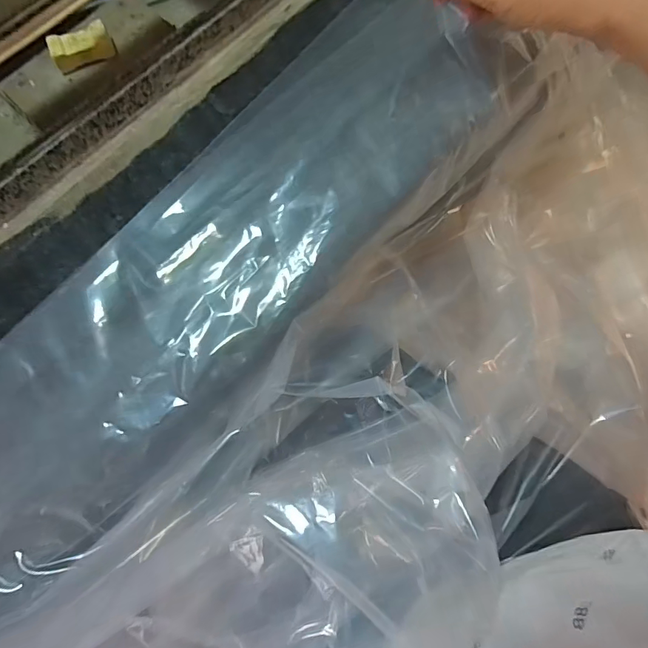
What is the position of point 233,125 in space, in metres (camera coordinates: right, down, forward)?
(-0.078, -0.171, 0.367)

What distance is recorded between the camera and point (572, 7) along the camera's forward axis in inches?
10.76

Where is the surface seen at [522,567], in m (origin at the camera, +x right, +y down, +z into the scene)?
(0.144, 0.176, 0.306)

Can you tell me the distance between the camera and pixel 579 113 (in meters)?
0.672

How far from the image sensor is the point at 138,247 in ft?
1.110

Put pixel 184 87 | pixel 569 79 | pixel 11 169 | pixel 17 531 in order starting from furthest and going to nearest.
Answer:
pixel 569 79 > pixel 184 87 > pixel 11 169 > pixel 17 531

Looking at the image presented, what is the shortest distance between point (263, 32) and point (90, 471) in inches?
15.89

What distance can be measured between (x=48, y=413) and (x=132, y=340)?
7.6 centimetres

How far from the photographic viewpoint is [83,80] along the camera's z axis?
359 millimetres

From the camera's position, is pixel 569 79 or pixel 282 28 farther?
pixel 569 79

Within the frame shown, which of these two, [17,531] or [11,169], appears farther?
[11,169]

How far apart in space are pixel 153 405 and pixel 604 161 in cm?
73.0

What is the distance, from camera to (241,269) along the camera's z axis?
0.329 metres

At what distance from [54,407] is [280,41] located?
366 mm

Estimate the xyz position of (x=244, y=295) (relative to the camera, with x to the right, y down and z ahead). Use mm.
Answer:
(-61, -21, 322)

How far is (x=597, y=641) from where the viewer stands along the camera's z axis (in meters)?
0.221

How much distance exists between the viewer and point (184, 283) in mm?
331

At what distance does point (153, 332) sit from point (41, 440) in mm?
106

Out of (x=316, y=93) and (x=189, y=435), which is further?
(x=316, y=93)

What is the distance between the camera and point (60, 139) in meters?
0.341

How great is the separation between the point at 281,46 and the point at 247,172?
13.5cm

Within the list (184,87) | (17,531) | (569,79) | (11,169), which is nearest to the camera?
(17,531)

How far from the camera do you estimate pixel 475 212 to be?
1.561 ft
